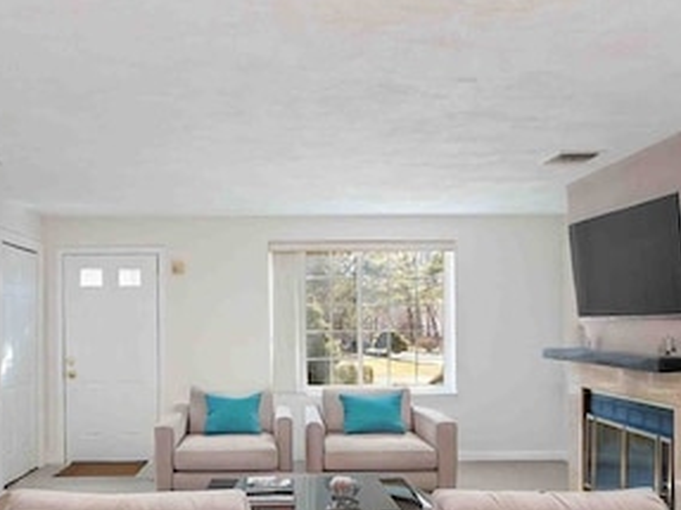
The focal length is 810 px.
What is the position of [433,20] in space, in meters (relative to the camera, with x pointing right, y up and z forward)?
(0.31, 0.80, 2.95)

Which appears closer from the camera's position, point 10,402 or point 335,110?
point 335,110

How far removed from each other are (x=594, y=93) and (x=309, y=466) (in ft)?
10.5

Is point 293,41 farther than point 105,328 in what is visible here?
No

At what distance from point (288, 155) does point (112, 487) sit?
326cm

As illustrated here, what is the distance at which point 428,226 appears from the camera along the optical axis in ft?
26.0

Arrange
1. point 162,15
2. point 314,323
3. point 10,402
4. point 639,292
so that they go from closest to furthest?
point 162,15 < point 639,292 < point 10,402 < point 314,323

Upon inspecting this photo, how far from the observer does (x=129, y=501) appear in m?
2.27

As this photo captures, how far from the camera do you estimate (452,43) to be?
3.19 m

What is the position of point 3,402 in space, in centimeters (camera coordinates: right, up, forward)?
(-280, -122, 644)

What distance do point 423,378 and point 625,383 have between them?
287 cm

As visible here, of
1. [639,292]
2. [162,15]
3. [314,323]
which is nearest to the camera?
[162,15]

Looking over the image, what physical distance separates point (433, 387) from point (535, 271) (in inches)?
58.2

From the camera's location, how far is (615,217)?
5336mm

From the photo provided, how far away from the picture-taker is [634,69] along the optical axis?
11.8 feet

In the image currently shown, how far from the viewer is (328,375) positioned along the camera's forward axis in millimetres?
7862

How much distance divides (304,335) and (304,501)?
3630 mm

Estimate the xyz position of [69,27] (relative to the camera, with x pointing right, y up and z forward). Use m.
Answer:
(-0.96, 0.79, 2.89)

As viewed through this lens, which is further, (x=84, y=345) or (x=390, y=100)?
(x=84, y=345)

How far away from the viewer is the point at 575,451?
603cm

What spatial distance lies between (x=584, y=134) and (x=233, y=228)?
12.6 ft

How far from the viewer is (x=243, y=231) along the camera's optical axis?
773 cm

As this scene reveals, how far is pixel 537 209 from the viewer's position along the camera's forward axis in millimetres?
7691
